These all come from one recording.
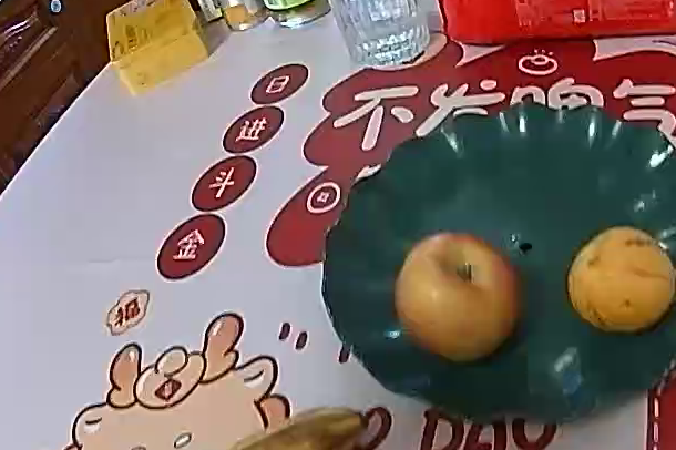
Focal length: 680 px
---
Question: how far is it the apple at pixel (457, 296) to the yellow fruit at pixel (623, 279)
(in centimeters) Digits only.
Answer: 8.2

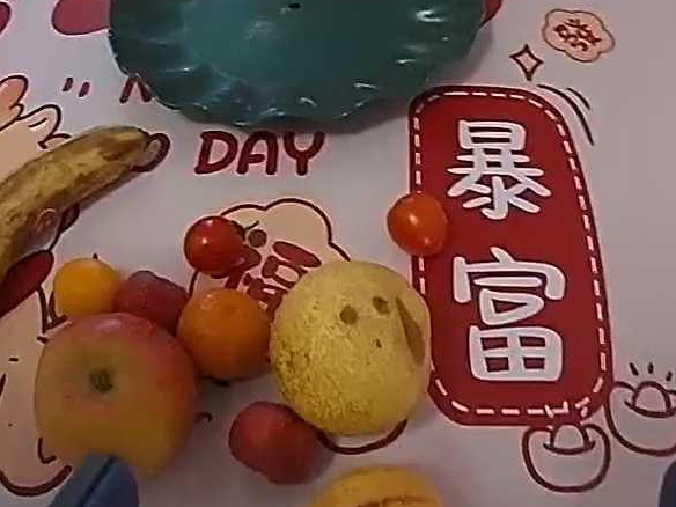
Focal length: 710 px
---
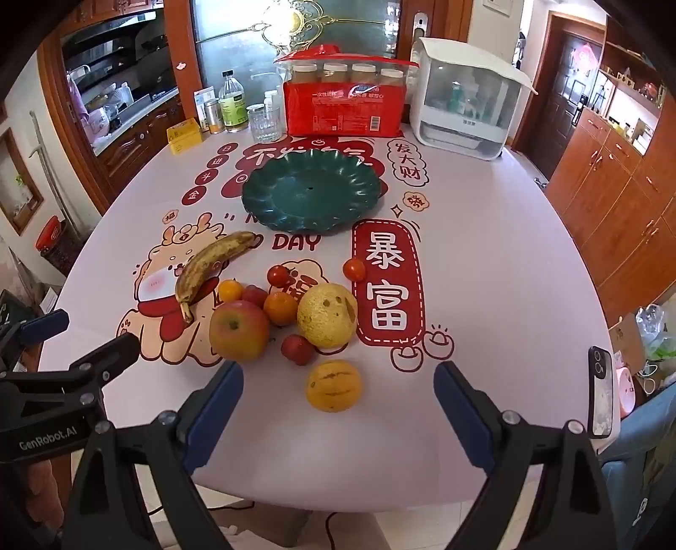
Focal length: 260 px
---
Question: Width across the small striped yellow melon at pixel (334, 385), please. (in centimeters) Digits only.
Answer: 5.3

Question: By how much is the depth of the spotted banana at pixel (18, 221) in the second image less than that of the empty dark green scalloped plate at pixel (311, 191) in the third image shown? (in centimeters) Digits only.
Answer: 11.1

